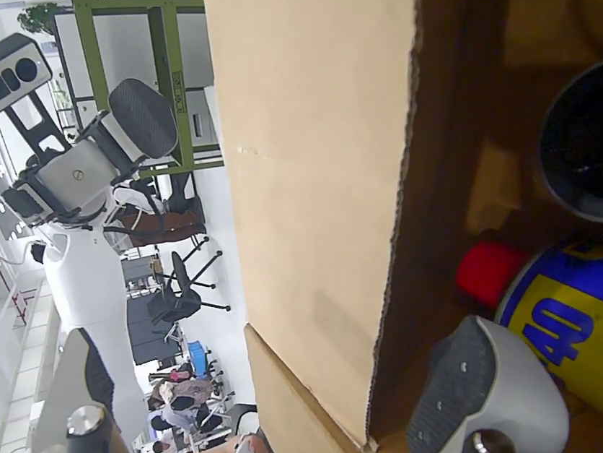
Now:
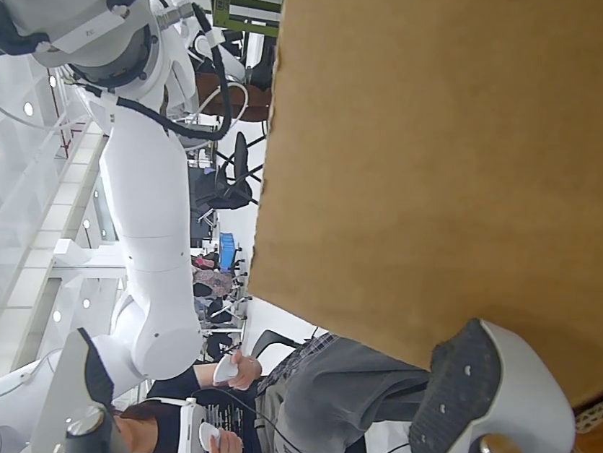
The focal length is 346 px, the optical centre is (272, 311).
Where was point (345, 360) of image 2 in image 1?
hidden
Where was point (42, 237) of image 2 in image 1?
[15, 408]
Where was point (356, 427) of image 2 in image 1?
hidden
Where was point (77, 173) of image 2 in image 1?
[38, 335]
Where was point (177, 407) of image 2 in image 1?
out of view
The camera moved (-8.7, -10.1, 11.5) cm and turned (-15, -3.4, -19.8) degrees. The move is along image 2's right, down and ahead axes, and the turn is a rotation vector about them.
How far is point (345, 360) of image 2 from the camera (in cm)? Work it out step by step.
Same point in image 1: hidden, so can't triangulate
Estimated depth ≈ 74.9 cm
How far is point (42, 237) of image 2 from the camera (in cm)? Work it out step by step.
Same point in image 1: (15, 408)
Lens distortion: too large to triangulate
Estimated depth ≈ 535.1 cm
